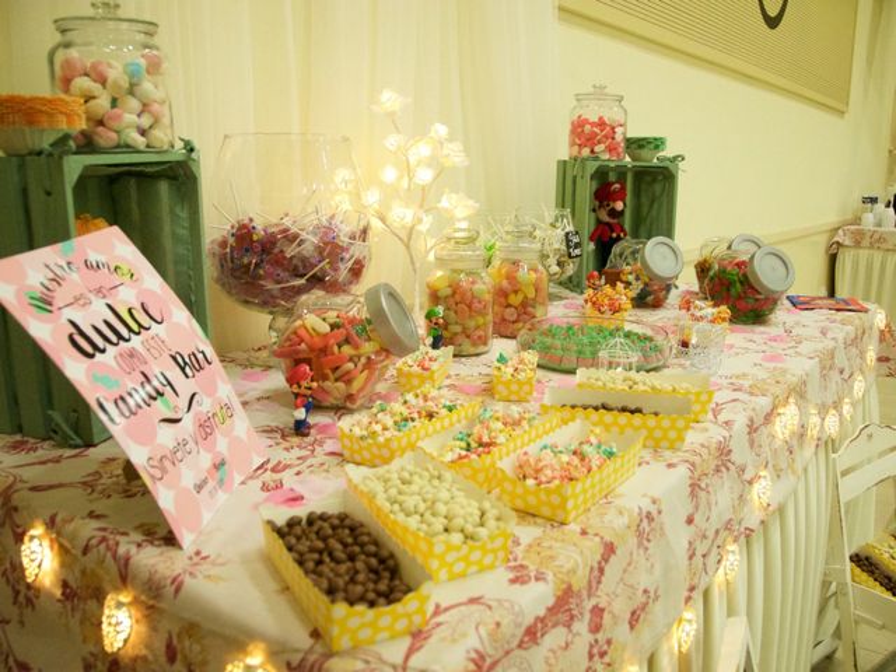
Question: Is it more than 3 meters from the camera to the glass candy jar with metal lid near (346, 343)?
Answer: Nope

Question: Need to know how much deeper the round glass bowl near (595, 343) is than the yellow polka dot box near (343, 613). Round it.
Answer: About 0.7 meters

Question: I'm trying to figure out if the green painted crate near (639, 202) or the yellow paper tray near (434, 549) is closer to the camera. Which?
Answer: The yellow paper tray

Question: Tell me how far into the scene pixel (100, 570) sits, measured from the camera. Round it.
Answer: About 1.2 meters

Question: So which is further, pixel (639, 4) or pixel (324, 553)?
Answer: Pixel (639, 4)

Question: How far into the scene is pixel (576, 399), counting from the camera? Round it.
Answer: About 1.5 meters

